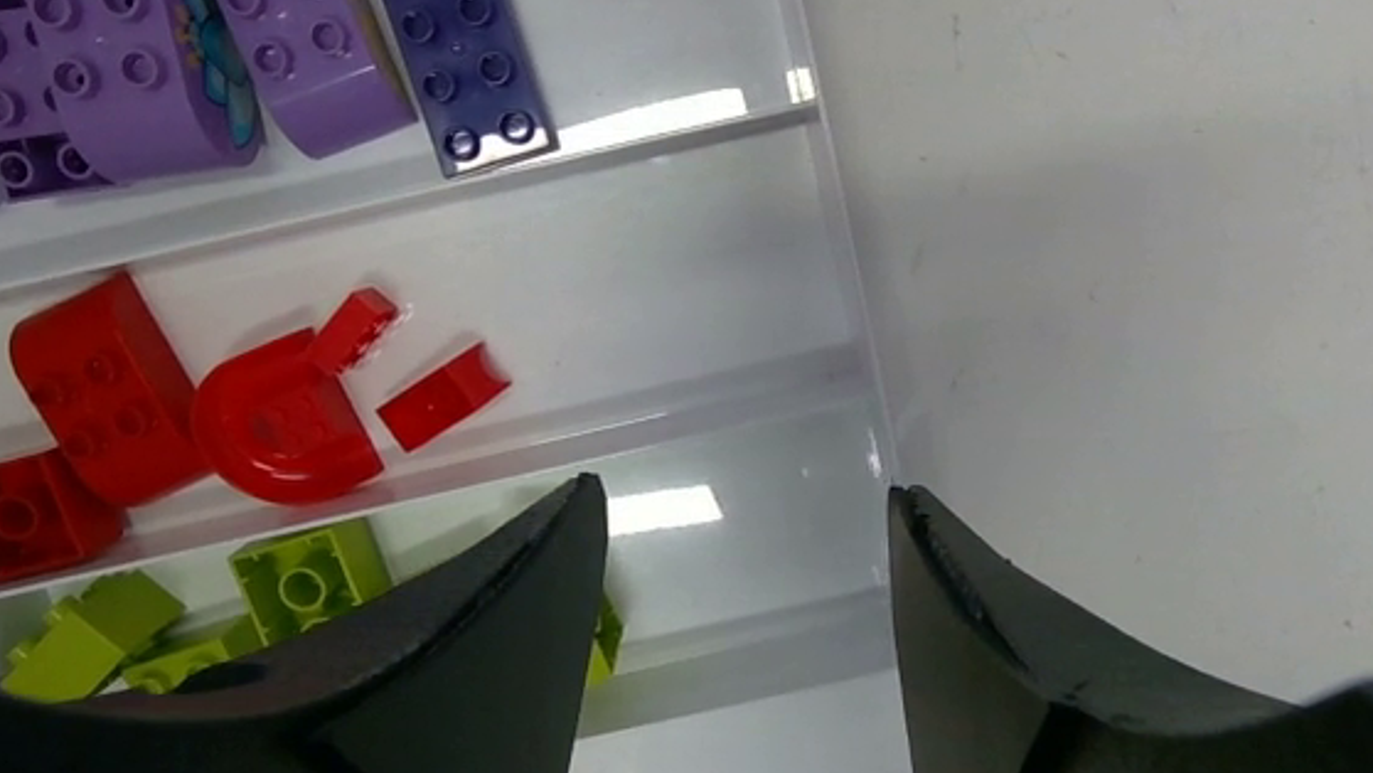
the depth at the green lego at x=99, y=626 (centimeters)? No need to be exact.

27

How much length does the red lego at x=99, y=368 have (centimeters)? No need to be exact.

6

